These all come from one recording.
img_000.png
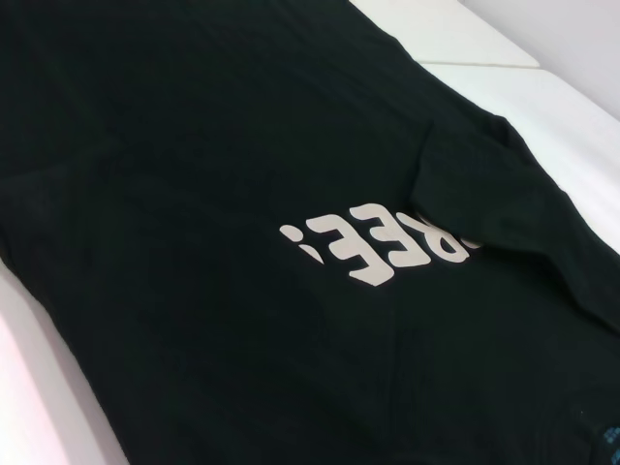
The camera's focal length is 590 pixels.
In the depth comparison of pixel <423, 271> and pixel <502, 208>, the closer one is pixel <423, 271>.
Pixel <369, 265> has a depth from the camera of 33 cm.
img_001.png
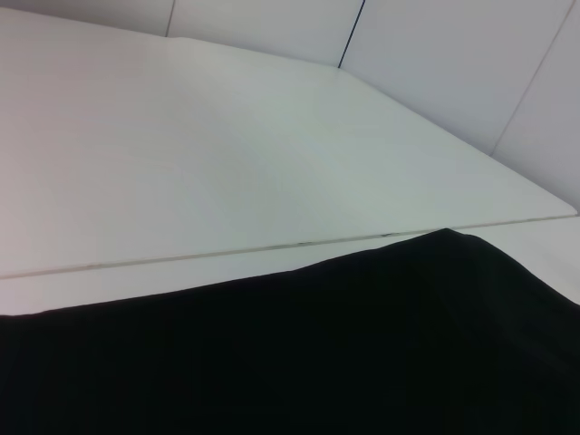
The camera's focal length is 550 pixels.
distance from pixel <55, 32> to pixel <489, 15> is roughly 70 cm
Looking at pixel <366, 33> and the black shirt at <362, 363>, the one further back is pixel <366, 33>.
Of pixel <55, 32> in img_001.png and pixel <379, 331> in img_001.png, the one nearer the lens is pixel <379, 331> in img_001.png.
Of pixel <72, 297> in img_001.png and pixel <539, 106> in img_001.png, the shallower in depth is pixel <72, 297> in img_001.png.
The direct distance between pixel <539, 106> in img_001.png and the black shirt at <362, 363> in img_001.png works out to 73 cm.
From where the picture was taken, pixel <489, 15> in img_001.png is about 96 cm away.
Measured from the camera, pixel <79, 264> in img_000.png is 24 cm away.
